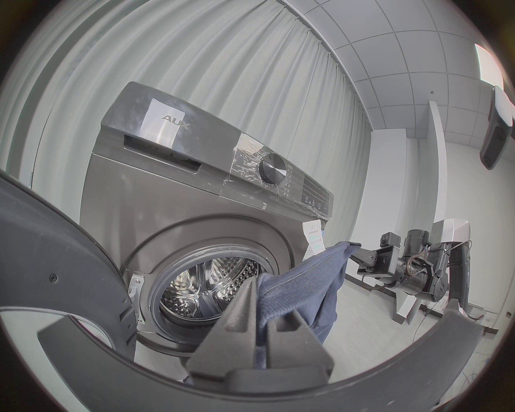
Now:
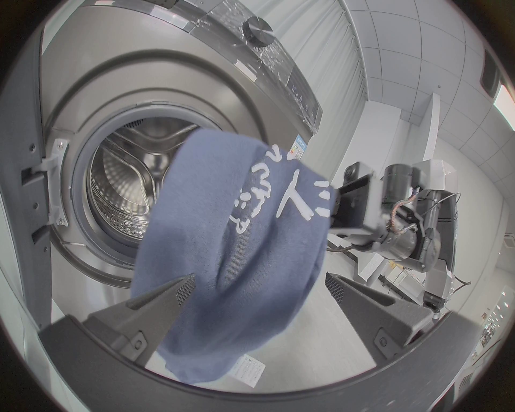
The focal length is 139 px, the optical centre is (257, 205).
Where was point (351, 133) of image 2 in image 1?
[365, 170]
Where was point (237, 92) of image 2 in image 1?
[266, 225]
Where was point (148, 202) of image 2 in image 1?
[191, 281]
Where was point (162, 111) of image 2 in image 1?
[215, 255]
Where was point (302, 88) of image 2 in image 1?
[314, 191]
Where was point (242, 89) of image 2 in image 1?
[268, 222]
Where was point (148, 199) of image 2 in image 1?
[191, 279]
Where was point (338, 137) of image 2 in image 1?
[353, 179]
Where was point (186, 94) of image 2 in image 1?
[228, 238]
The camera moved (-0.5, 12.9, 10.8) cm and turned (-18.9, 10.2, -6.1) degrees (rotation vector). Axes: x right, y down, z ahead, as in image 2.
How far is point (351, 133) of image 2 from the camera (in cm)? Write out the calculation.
Match in image 1: (365, 170)
Lens distortion: too large to triangulate
Depth: about 199.4 cm
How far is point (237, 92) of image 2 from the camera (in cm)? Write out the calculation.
Match in image 1: (266, 225)
Lens distortion: too large to triangulate
Depth: about 19.3 cm
